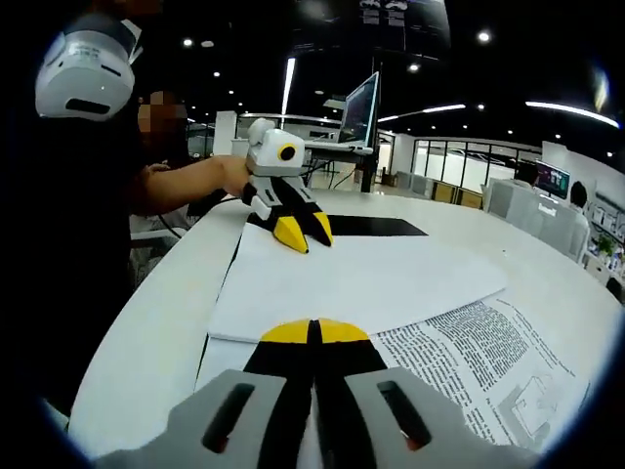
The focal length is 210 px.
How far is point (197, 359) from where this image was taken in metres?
0.090

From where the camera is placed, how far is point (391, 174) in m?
5.686

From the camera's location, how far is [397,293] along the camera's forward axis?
171 millimetres

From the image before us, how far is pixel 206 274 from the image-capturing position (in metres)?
0.175

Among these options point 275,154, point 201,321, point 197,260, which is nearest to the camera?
point 201,321

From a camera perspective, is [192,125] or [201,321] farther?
[192,125]

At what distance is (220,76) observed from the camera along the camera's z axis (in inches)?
123.94

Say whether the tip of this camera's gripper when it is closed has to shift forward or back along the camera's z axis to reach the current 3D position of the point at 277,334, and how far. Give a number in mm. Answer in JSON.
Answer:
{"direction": "back", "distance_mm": 40}

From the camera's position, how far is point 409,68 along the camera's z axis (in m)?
2.459

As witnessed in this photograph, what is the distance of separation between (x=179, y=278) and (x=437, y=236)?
407mm

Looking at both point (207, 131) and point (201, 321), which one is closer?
point (201, 321)

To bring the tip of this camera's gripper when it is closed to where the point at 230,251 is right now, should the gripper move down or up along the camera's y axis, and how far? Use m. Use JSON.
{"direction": "up", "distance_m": 0.032}

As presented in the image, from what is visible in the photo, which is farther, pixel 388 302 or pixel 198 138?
pixel 198 138

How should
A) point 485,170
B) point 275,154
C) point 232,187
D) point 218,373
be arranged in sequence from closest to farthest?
1. point 218,373
2. point 275,154
3. point 232,187
4. point 485,170

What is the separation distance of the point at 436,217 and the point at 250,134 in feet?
1.678

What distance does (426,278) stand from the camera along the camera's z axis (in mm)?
197

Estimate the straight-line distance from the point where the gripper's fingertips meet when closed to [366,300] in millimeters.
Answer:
45

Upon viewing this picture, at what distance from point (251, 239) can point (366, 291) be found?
0.474 feet

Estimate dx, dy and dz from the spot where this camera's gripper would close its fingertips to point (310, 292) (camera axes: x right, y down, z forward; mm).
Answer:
(-14, -5, 35)

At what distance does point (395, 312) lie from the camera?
0.145 m

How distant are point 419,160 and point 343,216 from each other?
21.702 ft

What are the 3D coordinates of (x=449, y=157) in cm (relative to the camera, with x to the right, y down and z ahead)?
(414.5, -224.0, 497.6)

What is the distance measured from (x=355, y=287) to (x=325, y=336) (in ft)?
0.311

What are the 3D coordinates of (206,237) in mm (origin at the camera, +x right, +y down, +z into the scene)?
(-144, 9, 250)

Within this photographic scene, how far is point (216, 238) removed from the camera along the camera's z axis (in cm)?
25.1

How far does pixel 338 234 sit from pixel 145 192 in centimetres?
36.4

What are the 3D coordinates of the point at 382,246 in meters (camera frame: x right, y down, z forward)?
(0.096, 0.022, 0.275)
